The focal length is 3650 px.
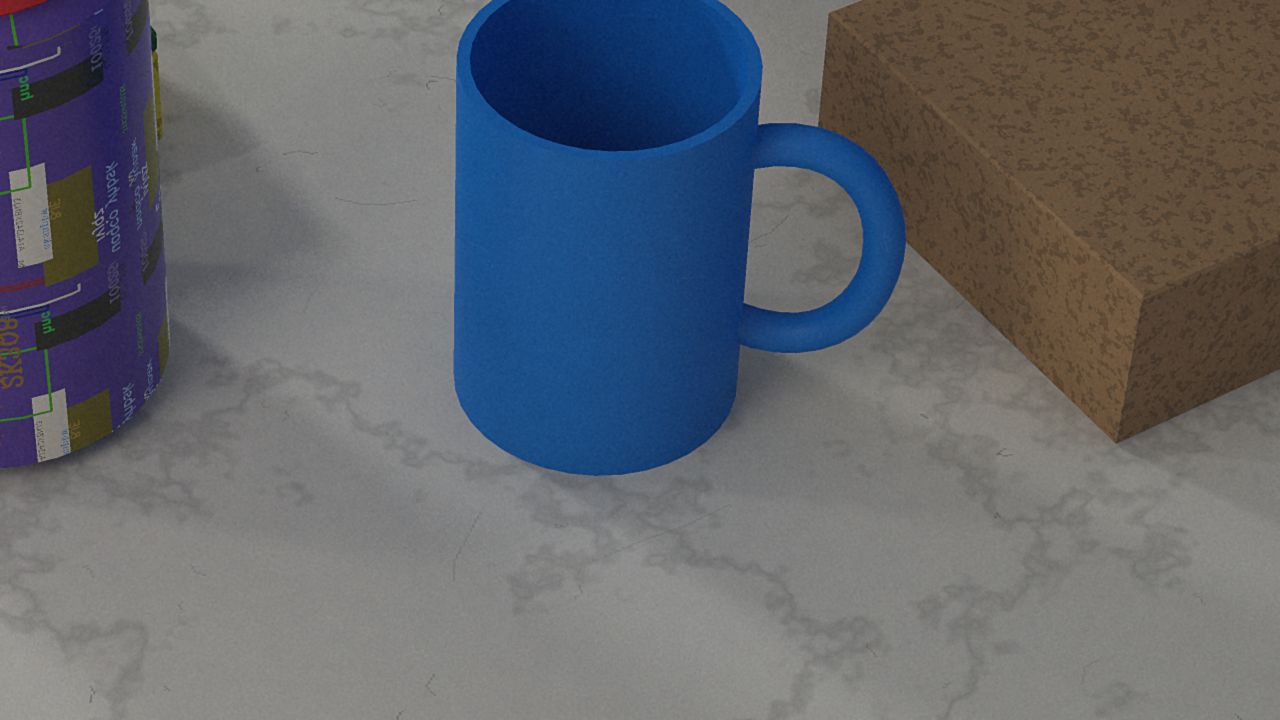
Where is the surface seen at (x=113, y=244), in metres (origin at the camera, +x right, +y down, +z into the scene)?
(-0.120, -0.026, 0.829)

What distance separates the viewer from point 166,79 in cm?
97.1

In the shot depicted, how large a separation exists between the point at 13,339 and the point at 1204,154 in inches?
11.42

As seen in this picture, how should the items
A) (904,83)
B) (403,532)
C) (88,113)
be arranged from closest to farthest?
(88,113) → (403,532) → (904,83)

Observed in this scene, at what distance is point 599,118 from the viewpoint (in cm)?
87.9

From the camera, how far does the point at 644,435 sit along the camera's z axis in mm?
862

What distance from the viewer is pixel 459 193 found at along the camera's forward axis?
0.842 m

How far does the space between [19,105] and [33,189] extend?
24 mm

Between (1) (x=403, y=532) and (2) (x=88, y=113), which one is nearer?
(2) (x=88, y=113)

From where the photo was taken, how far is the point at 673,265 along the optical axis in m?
0.828

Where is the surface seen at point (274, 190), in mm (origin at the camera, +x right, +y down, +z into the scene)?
(-94, -44, 939)

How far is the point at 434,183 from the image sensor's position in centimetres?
94.4

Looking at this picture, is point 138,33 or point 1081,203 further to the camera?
point 1081,203

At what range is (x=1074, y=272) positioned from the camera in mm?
871

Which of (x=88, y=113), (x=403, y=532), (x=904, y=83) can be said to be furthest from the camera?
(x=904, y=83)

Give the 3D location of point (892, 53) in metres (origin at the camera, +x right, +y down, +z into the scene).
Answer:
(0.063, -0.077, 0.913)

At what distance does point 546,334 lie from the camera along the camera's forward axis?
33.07 inches

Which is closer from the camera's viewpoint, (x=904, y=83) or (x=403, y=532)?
(x=403, y=532)

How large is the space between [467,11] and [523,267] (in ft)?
0.606

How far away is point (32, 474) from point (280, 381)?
6.6 centimetres

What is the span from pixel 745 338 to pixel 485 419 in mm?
65

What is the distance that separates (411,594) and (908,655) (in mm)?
115

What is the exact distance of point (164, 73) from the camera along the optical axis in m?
0.972
